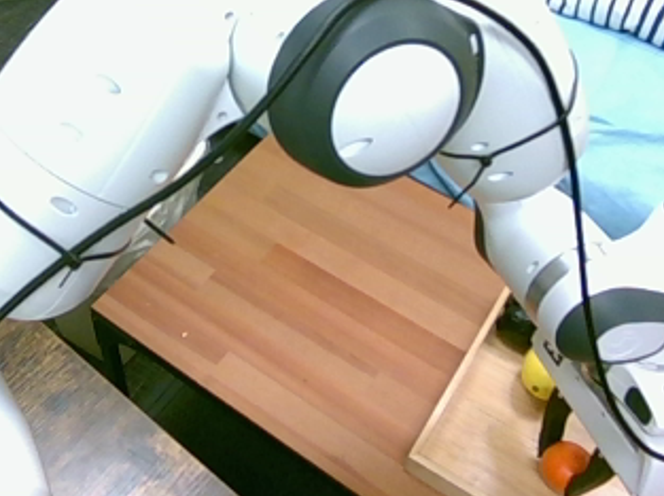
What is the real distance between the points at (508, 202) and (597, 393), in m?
0.368
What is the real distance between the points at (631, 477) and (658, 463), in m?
0.047
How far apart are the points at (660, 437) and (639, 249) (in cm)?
17.7
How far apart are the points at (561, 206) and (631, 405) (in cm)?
18.7
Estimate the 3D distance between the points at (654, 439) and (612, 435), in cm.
6.7
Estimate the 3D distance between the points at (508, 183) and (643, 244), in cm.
22.7
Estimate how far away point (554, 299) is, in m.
0.692
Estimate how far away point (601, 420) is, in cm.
80.9
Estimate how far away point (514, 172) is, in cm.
53.1
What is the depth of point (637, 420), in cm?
74.6
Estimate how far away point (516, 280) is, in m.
0.735
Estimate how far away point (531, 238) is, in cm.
73.0
